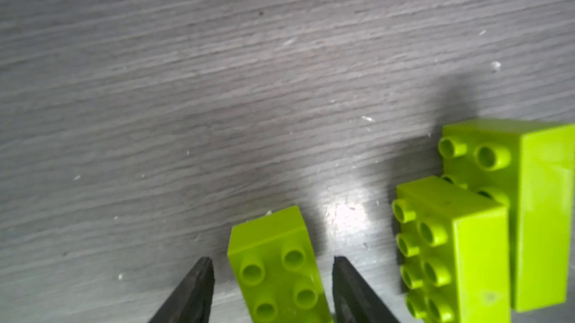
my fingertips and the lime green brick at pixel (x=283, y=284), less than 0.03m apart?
Yes.

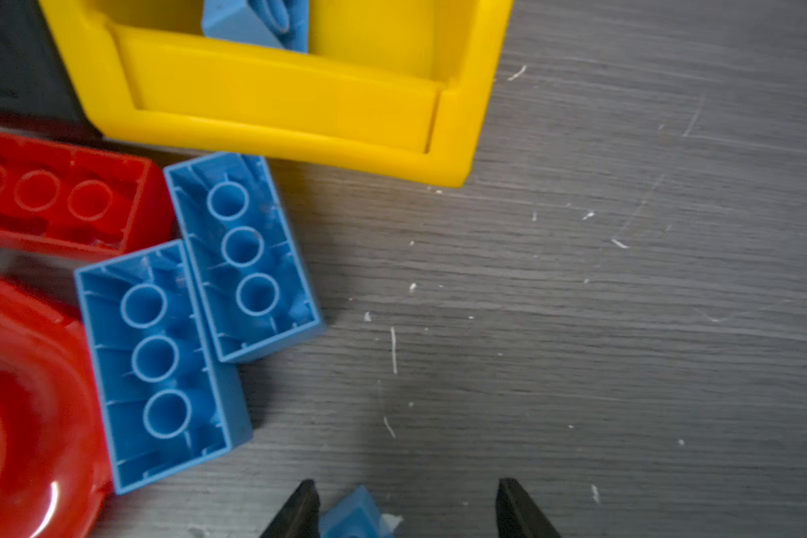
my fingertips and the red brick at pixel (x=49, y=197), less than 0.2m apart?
Yes.

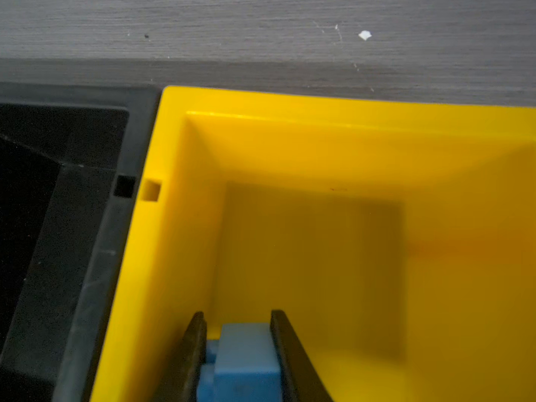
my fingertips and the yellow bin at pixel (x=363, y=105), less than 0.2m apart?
Yes.

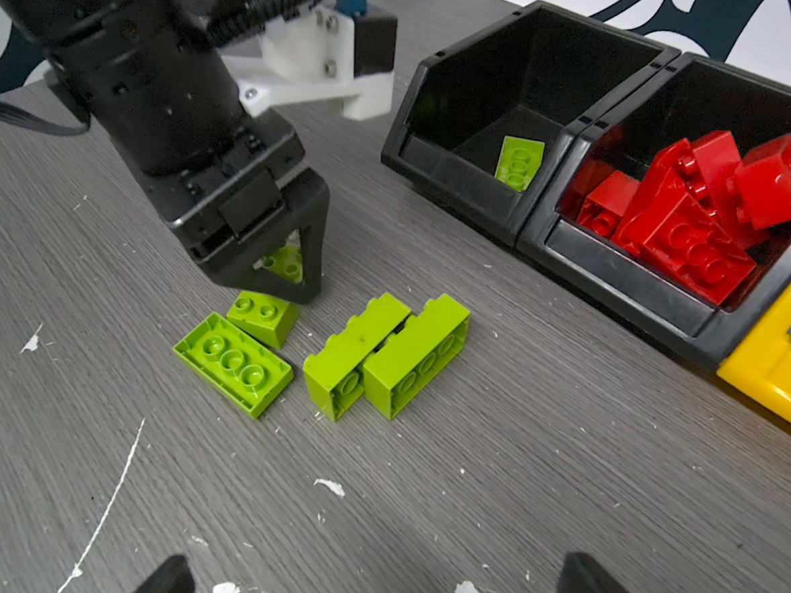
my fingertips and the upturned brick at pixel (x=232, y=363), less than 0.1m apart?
No.

